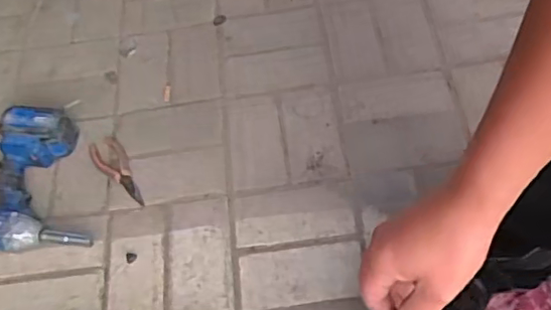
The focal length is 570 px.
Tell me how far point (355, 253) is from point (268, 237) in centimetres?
13.2

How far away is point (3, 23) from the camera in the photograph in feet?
3.808

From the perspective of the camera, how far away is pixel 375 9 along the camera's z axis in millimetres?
1083

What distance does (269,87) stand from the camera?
102.4 centimetres

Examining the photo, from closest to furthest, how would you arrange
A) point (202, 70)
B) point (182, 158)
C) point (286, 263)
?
point (286, 263)
point (182, 158)
point (202, 70)

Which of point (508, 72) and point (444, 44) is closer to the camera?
point (508, 72)

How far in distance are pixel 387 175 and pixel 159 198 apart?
0.363 meters

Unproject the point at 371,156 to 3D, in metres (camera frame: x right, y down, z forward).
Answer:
(0.153, 0.002, 0.919)

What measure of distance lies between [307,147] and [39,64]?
54.4cm

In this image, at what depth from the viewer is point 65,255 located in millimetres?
884

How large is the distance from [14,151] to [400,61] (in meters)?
0.666

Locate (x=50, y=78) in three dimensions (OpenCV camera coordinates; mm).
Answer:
(-419, -144, 1068)

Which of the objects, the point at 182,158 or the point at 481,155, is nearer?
the point at 481,155

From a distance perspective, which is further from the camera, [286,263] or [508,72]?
[286,263]

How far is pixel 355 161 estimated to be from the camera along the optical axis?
92.0 centimetres

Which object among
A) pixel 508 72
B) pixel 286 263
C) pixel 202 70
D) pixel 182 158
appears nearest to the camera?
pixel 508 72

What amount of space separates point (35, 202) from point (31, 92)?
0.785ft

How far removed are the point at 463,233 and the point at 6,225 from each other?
0.708 metres

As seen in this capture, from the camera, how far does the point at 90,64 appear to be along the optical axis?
1.091 meters

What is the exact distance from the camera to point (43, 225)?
2.851ft

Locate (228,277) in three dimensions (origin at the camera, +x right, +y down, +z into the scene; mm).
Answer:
(-69, 178, 835)

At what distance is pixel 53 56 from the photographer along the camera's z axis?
110.9cm

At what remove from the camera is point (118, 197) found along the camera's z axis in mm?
931
